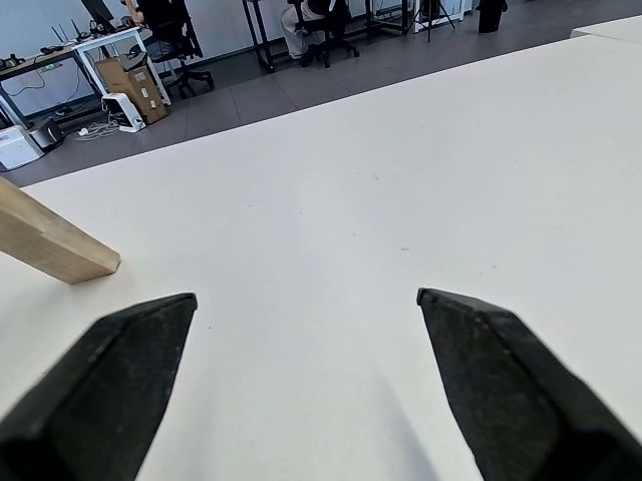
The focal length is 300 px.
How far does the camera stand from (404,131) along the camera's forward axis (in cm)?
30.2

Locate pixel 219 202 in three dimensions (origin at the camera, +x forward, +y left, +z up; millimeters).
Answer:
(272, 86, 58)

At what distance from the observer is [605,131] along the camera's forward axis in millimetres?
247

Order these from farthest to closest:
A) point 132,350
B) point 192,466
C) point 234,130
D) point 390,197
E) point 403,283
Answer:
1. point 234,130
2. point 390,197
3. point 403,283
4. point 192,466
5. point 132,350

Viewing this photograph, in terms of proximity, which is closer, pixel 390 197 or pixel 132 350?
pixel 132 350

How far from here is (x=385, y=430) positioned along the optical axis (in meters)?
0.127

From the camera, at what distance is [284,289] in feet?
0.621

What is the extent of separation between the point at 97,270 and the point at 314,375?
0.612ft

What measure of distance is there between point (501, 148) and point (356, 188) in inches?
4.96

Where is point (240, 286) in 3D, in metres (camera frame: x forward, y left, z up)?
(0.199, 0.049, -0.012)

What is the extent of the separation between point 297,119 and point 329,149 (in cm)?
9.9

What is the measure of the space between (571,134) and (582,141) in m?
0.013

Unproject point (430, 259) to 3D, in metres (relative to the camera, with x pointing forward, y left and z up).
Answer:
(0.185, -0.070, 0.005)

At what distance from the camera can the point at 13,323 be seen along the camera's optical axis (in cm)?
21.8

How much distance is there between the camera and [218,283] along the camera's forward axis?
0.673 ft

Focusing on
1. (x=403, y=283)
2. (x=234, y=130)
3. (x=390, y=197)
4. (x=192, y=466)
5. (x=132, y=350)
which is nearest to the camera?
(x=132, y=350)

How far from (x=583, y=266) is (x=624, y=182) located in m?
0.091

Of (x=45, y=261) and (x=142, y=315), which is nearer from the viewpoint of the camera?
(x=142, y=315)

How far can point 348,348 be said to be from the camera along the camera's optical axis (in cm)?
15.6

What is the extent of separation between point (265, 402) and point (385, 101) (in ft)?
1.130

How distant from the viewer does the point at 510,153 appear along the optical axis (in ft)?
0.813

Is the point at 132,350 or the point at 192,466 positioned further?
the point at 192,466

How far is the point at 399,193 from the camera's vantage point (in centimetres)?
23.6
